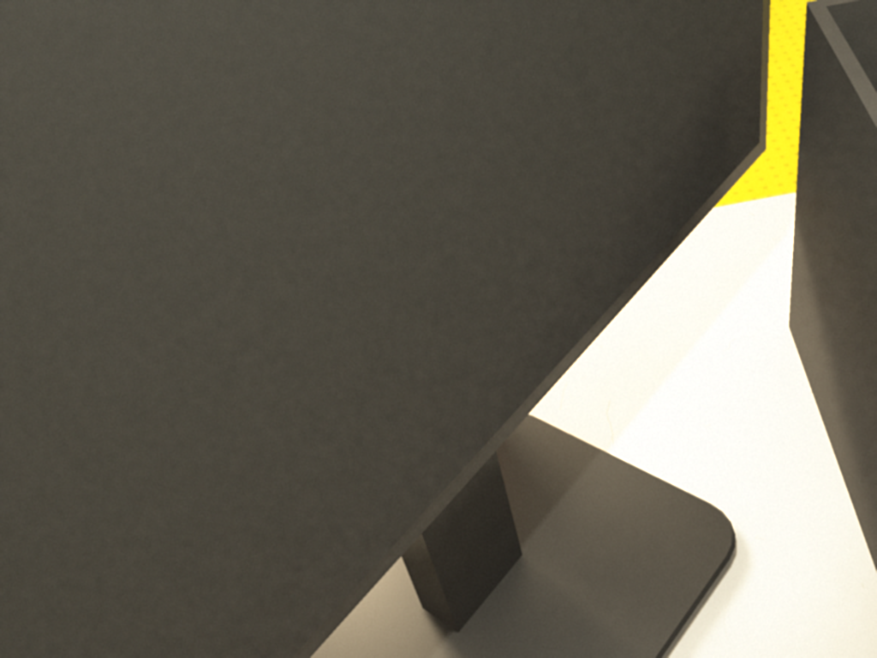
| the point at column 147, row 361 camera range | 290 mm |
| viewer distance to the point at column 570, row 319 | 472 mm |
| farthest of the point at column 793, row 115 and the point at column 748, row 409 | the point at column 793, row 115 |
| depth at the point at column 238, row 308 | 309 mm |
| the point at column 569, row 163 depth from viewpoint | 423 mm |
